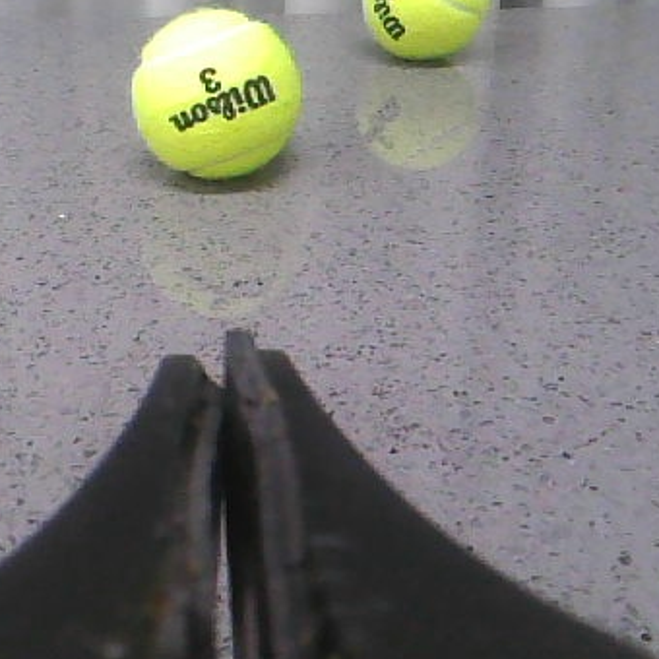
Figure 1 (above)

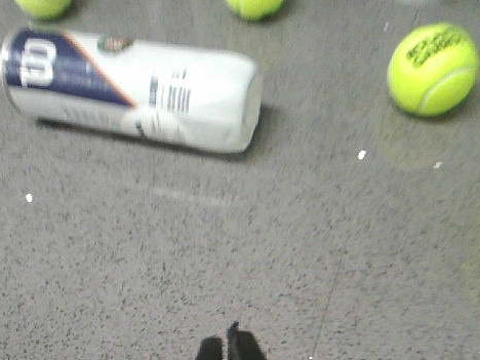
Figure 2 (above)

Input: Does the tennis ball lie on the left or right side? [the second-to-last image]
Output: left
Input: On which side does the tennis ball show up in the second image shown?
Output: right
